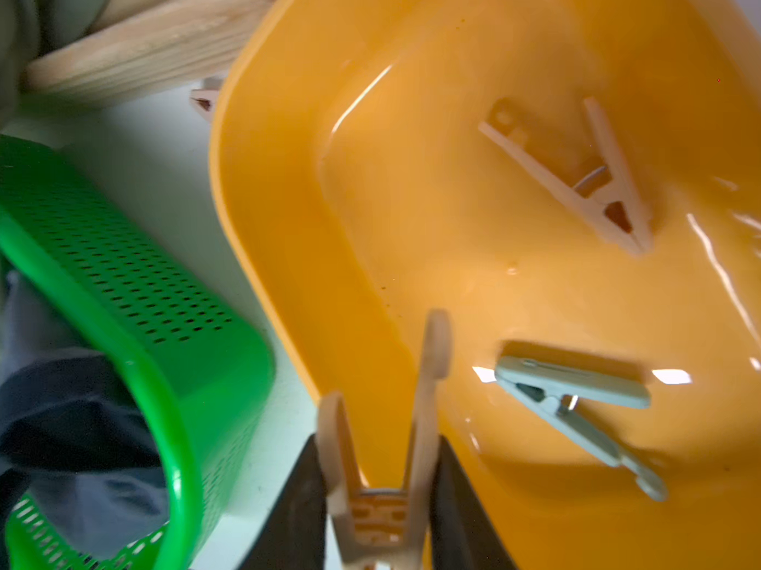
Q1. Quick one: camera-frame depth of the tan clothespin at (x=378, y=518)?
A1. 0.076 meters

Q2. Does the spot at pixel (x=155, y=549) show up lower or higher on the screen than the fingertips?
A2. lower

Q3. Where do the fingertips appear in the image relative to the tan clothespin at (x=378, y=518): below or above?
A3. above

